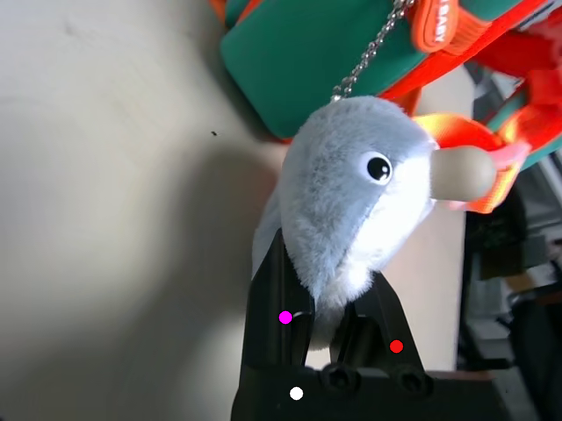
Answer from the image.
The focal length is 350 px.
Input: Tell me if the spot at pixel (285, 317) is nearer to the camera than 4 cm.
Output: no
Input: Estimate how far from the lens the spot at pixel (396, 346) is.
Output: approximately 8.0 cm
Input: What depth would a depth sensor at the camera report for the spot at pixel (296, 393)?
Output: approximately 5.9 cm
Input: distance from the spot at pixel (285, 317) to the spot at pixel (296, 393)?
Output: approximately 2.3 cm
